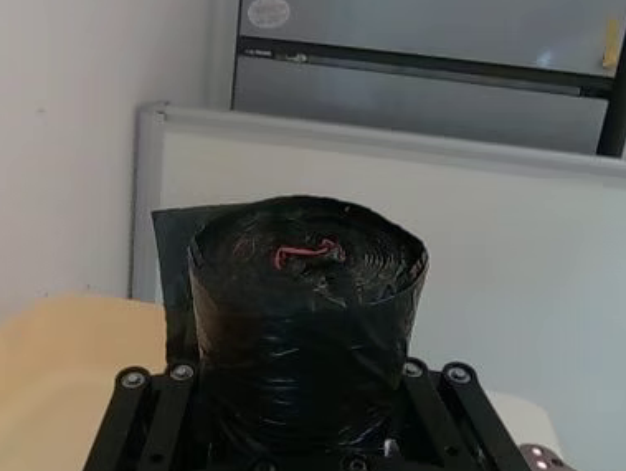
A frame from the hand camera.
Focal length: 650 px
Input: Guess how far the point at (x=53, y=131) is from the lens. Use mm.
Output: Estimated at 626 millimeters.
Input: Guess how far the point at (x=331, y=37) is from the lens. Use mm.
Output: Estimated at 1104 millimeters.
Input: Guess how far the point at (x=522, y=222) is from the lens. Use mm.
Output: Estimated at 835 millimeters.
